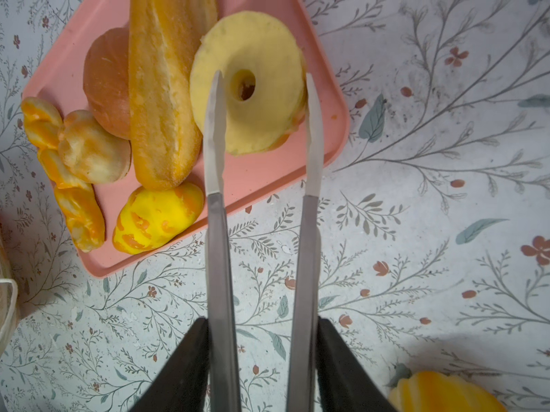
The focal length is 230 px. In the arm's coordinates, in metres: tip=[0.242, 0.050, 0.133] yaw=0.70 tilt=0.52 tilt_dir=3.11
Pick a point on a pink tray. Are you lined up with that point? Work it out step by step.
Pink tray: at (257, 175)
Spot straight below the gripper: (261, 331)
Offset right in the picture ≈ -0.056 m
Offset up in the picture ≈ 0.056 m
Picture right, in the arm's axes = (cos(yaw), sin(yaw)) = (cos(0.70), sin(0.70)) = (0.765, 0.644)
Picture up, in the arm's axes = (-sin(yaw), cos(yaw)) = (-0.644, 0.765)
Move = offset right · picture right + offset up · picture up = -0.056 · (0.765, 0.644) + 0.056 · (-0.644, 0.765) = (-0.079, 0.007) m
New position = tip + move = (0.242, 0.050) + (-0.079, 0.007) = (0.163, 0.057) m
Length of the move = √((-0.079)² + 0.007²) = 0.079 m
Lined up (within 0.02 m)? 0.079 ≥ 0.02, so no
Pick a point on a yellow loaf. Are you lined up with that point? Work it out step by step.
Yellow loaf: at (168, 26)
Spot straight below the gripper: (261, 331)
Offset right in the picture ≈ -0.099 m
Offset up in the picture ≈ 0.158 m
Picture right, in the arm's axes = (cos(yaw), sin(yaw)) = (cos(0.70), sin(0.70)) = (0.765, 0.644)
Picture up, in the arm's axes = (-sin(yaw), cos(yaw)) = (-0.644, 0.765)
Move = offset right · picture right + offset up · picture up = -0.099 · (0.765, 0.644) + 0.158 · (-0.644, 0.765) = (-0.177, 0.057) m
New position = tip + move = (0.242, 0.050) + (-0.177, 0.057) = (0.065, 0.107) m
Length of the move = √((-0.177)² + 0.057²) = 0.186 m
Lined up (within 0.02 m)? 0.186 ≥ 0.02, so no
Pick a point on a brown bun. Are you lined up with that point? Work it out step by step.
Brown bun: at (106, 59)
Spot straight below the gripper: (261, 331)
Offset right in the picture ≈ -0.177 m
Offset up in the picture ≈ 0.153 m
Picture right, in the arm's axes = (cos(yaw), sin(yaw)) = (cos(0.70), sin(0.70)) = (0.765, 0.644)
Picture up, in the arm's axes = (-sin(yaw), cos(yaw)) = (-0.644, 0.765)
Move = offset right · picture right + offset up · picture up = -0.177 · (0.765, 0.644) + 0.153 · (-0.644, 0.765) = (-0.234, 0.003) m
New position = tip + move = (0.242, 0.050) + (-0.234, 0.003) = (0.008, 0.053) m
Length of the move = √((-0.234)² + 0.003²) = 0.234 m
Lined up (within 0.02 m)? 0.234 ≥ 0.02, so no
